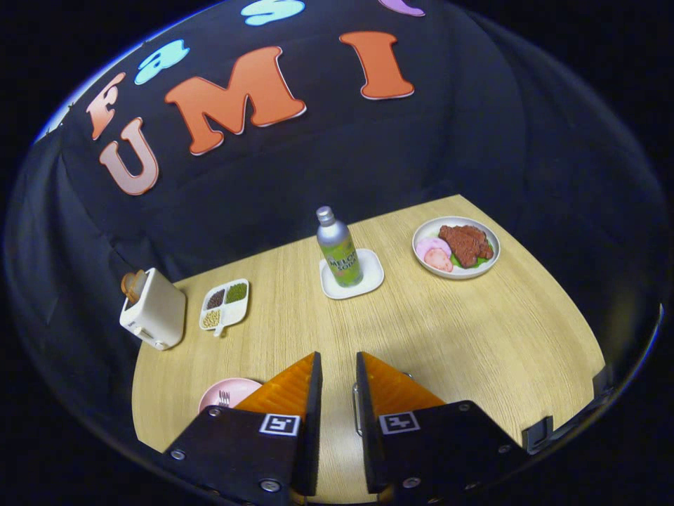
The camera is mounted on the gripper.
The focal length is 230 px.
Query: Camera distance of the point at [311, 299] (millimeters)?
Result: 507 mm.
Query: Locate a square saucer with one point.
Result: [370, 275]
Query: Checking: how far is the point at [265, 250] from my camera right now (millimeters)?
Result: 818 mm.
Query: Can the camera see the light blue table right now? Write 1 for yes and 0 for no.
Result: 0
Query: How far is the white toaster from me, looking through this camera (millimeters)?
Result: 432 mm.
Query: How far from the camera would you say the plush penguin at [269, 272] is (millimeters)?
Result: I'd need a view that shows the plush penguin, and this one doesn't.
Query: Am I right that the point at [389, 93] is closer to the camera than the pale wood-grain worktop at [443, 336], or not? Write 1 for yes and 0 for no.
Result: 0
